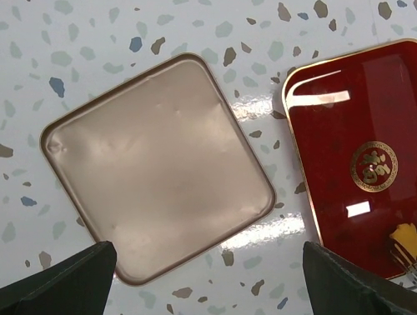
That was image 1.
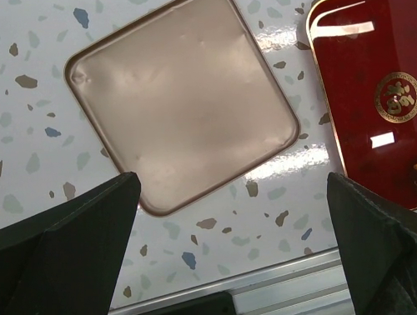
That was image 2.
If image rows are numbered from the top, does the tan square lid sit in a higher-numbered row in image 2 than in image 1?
no
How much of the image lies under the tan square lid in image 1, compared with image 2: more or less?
less
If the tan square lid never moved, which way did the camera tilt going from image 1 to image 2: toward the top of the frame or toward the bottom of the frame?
toward the bottom of the frame
